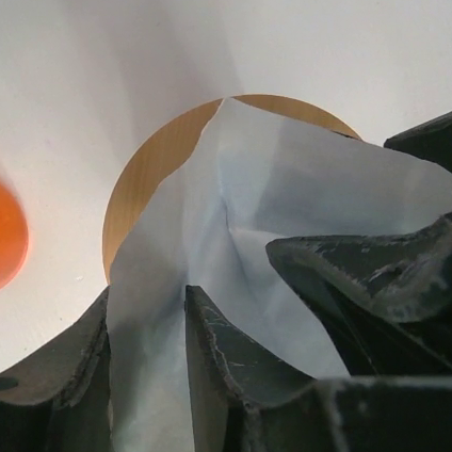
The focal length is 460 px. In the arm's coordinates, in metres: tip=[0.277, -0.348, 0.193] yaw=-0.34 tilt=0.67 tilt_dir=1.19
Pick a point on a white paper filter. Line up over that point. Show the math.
White paper filter: pixel (277, 179)
Going straight down, the gripper lands at: (154, 294)
Gap right in the picture ≈ 0.039 m
Gap up in the picture ≈ 0.036 m
Picture right, in the arm's axes = (cos(yaw), sin(yaw)) = (cos(-0.34), sin(-0.34)) = (0.943, -0.333)
Picture up, in the arm's axes = (-sin(yaw), cos(yaw)) = (0.333, 0.943)
Move = gap right × picture right + gap up × picture up = 0.039 × (0.943, -0.333) + 0.036 × (0.333, 0.943) = (0.049, 0.021) m
Target = tip + move = (0.277, -0.348) + (0.049, 0.021) = (0.326, -0.327) m
Length of the move = √(0.049² + 0.021²) = 0.053 m
Already lined up (within 0.02 m)? 0.053 ≥ 0.02, so no
